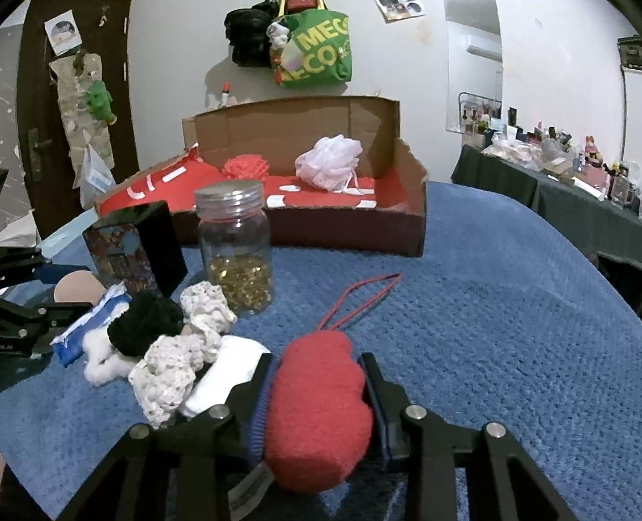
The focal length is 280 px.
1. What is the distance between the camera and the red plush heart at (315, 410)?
76mm
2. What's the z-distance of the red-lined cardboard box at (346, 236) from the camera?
216mm
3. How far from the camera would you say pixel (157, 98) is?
1169mm
